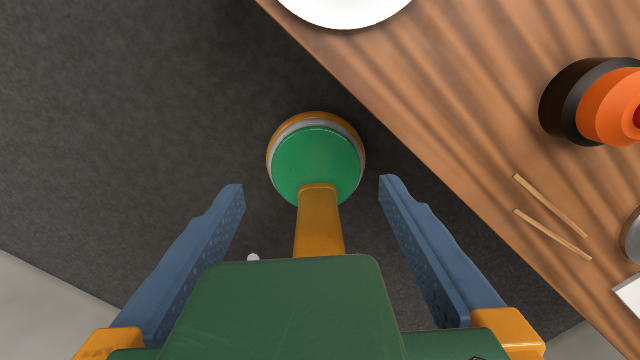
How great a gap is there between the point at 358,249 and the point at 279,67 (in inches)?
38.04

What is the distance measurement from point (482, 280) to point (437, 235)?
0.078ft

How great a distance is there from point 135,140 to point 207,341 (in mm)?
1440

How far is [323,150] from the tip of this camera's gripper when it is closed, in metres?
0.886

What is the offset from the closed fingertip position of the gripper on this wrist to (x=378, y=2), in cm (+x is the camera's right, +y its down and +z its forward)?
(8.2, -24.0, 19.8)

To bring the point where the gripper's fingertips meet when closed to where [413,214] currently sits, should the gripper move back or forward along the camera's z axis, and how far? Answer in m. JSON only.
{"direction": "back", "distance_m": 0.048}

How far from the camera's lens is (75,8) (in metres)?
1.021

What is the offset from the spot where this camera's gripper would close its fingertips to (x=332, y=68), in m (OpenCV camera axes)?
(0.024, -0.172, 0.244)

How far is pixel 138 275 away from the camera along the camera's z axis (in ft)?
4.980

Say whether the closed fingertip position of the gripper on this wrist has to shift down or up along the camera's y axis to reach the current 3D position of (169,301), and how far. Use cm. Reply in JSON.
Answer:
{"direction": "down", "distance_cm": 3.0}

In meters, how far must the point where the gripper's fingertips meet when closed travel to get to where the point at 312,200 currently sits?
0.813

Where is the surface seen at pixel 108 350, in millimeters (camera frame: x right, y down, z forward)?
(-51, 41, 67)

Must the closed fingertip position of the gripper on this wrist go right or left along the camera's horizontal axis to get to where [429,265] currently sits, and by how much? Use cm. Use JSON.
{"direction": "right", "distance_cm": 4.2}

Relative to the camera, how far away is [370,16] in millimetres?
372

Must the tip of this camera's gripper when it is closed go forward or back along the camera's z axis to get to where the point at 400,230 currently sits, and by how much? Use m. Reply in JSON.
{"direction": "back", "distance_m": 0.043}

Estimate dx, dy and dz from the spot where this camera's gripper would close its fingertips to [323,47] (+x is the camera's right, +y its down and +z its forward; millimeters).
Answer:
(10, -198, 233)

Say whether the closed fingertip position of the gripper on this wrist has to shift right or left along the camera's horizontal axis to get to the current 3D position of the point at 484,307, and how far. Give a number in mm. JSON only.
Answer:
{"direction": "right", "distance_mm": 49}

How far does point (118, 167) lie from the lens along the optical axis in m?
1.269

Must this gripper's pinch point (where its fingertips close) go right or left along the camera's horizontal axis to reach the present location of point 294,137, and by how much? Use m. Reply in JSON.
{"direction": "left", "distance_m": 0.088}

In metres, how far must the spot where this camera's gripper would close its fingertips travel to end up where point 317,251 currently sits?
0.573
